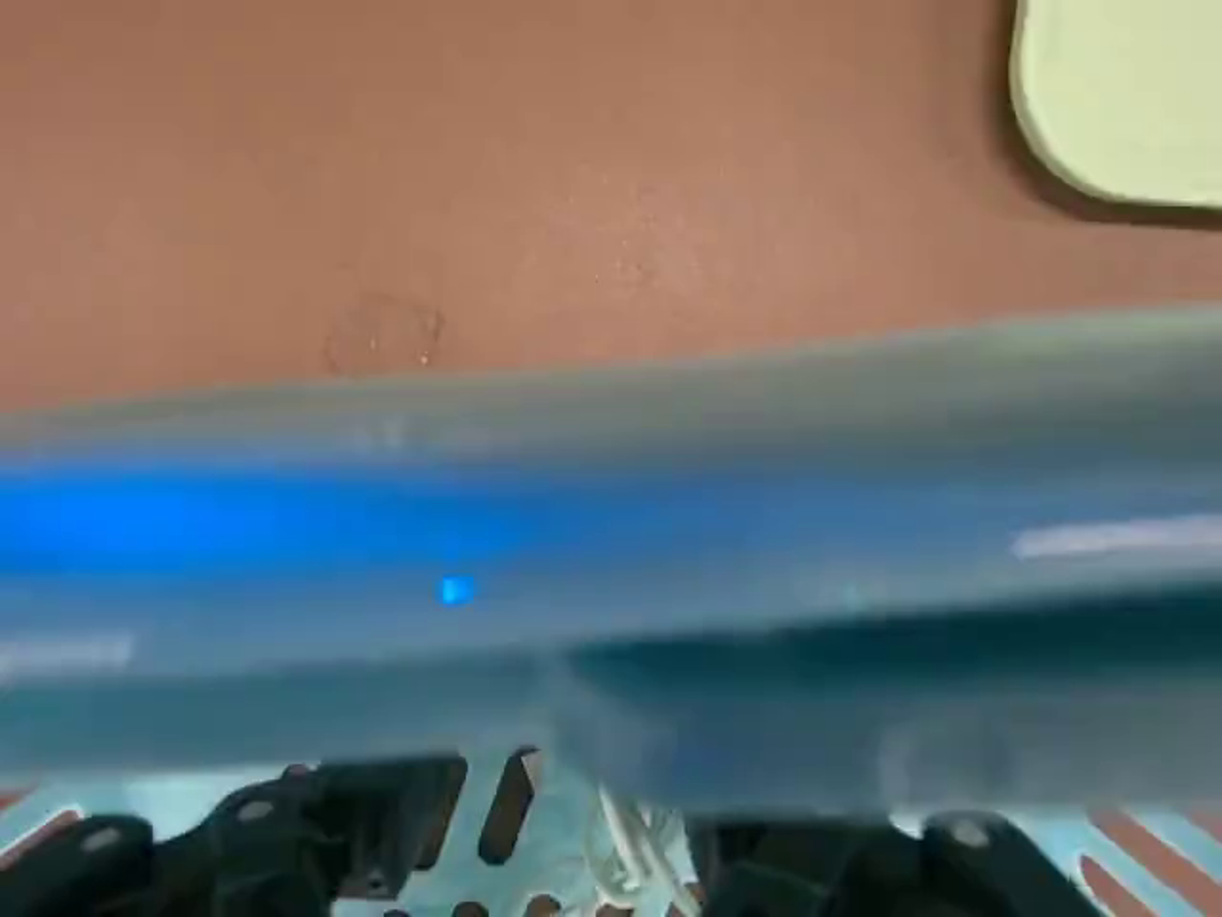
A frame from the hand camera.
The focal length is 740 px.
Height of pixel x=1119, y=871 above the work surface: 17 millimeters.
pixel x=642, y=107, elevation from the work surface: 0 millimeters.
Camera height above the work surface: 201 millimeters.
